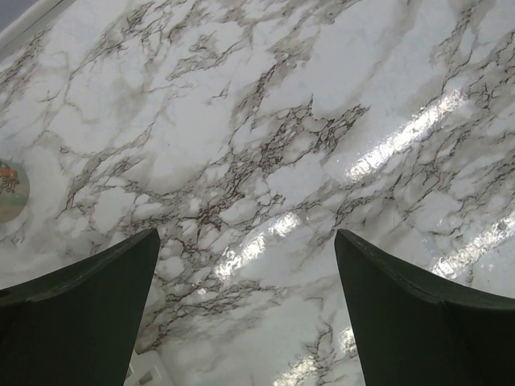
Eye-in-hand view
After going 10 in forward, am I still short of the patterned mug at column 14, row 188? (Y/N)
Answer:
N
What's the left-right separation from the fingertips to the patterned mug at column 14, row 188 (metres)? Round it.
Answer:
left by 0.27 m
